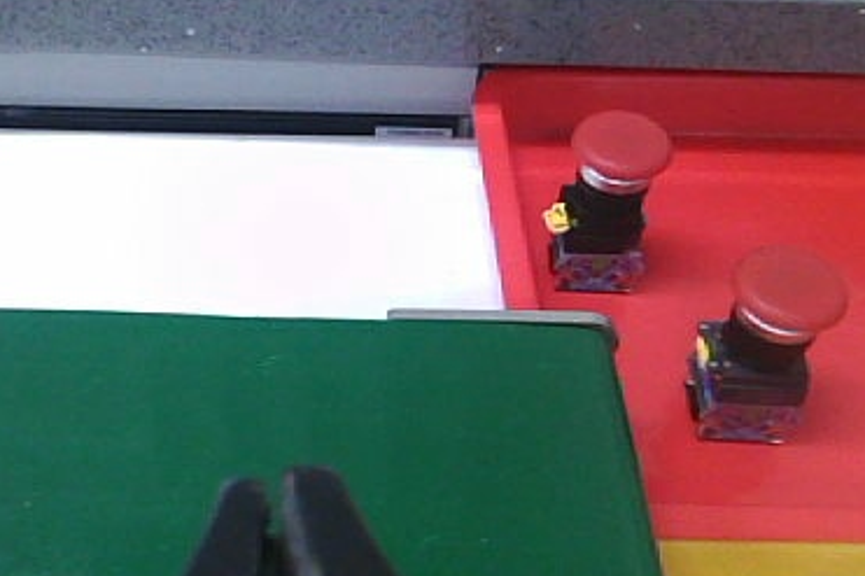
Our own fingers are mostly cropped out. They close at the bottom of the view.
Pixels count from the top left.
Operator: Along the approach direction, how far must the gripper still advance to reach the red-capped button near column 791, row 290? Use cm.
Robot: 26.4 centimeters
Operator: Sideways move to line up with the red-capped button near column 791, row 290, please. Use cm.
Robot: 17.8 centimeters to the right
